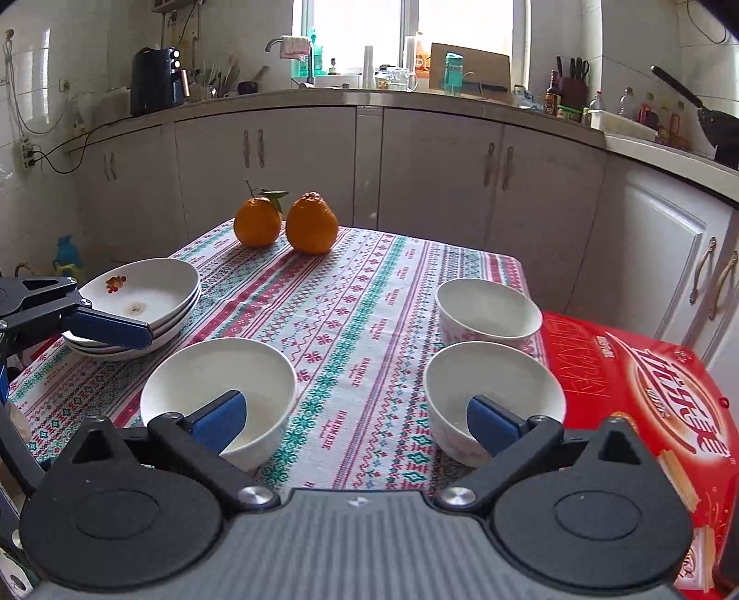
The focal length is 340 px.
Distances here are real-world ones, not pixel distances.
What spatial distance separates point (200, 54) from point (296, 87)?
625 millimetres

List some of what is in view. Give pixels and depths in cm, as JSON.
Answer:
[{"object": "patterned tablecloth", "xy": [360, 323], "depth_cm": 37.7}, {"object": "red box", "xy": [647, 369], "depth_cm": 32.5}]

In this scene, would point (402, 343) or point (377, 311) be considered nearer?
point (402, 343)

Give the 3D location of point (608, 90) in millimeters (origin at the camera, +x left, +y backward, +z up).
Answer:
(-946, -819, 858)

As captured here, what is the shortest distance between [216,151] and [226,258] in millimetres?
870

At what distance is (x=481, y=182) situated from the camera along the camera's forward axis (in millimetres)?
991

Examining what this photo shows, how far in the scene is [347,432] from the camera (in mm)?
255

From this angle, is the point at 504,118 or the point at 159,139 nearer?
the point at 504,118

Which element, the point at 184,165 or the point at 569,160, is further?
the point at 184,165

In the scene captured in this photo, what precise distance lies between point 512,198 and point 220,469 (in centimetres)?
114.9

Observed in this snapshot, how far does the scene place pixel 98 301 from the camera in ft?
1.131

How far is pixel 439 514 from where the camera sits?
5.0 cm

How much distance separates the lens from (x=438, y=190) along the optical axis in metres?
1.044

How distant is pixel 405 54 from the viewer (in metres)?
1.164

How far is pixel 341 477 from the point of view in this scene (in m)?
0.221

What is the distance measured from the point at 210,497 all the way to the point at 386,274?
43.8 cm

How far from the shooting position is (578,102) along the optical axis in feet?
3.272

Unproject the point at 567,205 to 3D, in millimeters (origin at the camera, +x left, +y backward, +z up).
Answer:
(-695, -943, 370)
